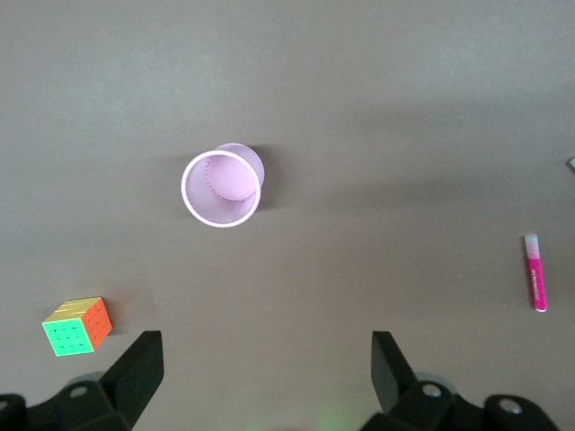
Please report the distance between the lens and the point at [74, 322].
Approximately 508 millimeters
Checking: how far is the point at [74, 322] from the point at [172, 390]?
Approximately 215 millimeters
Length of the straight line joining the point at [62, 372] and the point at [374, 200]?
Approximately 600 millimeters
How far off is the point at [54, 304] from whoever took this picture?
Approximately 567 millimeters
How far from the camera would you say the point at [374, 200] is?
Approximately 507 millimeters
